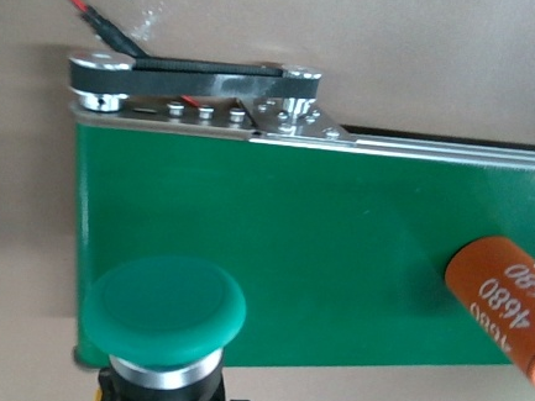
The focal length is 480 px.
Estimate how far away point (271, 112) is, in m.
0.243
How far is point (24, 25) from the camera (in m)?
0.245
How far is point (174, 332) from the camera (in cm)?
10.5
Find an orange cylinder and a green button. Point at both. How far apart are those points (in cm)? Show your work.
Orange cylinder: pixel (529, 312), depth: about 23.7 cm
Green button: pixel (158, 310), depth: about 11.1 cm
Difference in the image plane: about 17.4 cm
Depth difference = 23.7 - 11.1 = 12.6 cm
Distance = sqrt(difference in the image plane^2 + depth difference^2) = sqrt(17.4^2 + 12.6^2) = 21.5 cm
